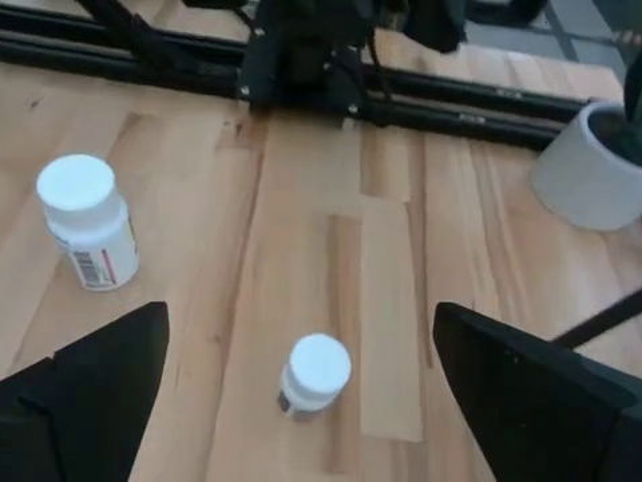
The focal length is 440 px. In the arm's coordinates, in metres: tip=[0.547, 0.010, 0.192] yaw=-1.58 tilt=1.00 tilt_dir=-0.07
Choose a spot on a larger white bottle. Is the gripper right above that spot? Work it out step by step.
Larger white bottle: pixel (88, 221)
Spot straight below the gripper: (255, 461)
Offset right in the image ~ -0.106 m
Offset up in the image ~ 0.112 m
Image right, in the arm's axes = (cos(yaw), sin(yaw)) = (cos(-1.58), sin(-1.58)) = (-0.009, -1.000)
Image up, in the arm's axes = (-sin(yaw), cos(yaw)) = (1.000, -0.009)
Move = offset right * image right + offset up * image up = -0.106 * (-0.009, -1.000) + 0.112 * (1.000, -0.009) = (0.113, 0.105) m
Target = tip + move = (0.547, 0.010) + (0.113, 0.105) = (0.660, 0.115) m
Distance to move = sqrt(0.113**2 + 0.105**2) = 0.154 m
Lined up (within 0.02 m)? 0.154 >= 0.02, so no
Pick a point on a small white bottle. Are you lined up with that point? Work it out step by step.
Small white bottle: pixel (312, 375)
Spot straight below the gripper: (255, 461)
Offset right in the image ~ 0.025 m
Offset up in the image ~ 0.030 m
Image right, in the arm's axes = (cos(yaw), sin(yaw)) = (cos(-1.58), sin(-1.58)) = (-0.009, -1.000)
Image up, in the arm's axes = (-sin(yaw), cos(yaw)) = (1.000, -0.009)
Move = offset right * image right + offset up * image up = 0.025 * (-0.009, -1.000) + 0.030 * (1.000, -0.009) = (0.030, -0.025) m
Target = tip + move = (0.547, 0.010) + (0.030, -0.025) = (0.577, -0.015) m
Distance to move = sqrt(0.030**2 + (-0.025)**2) = 0.039 m
Lined up (within 0.02 m)? 0.039 >= 0.02, so no
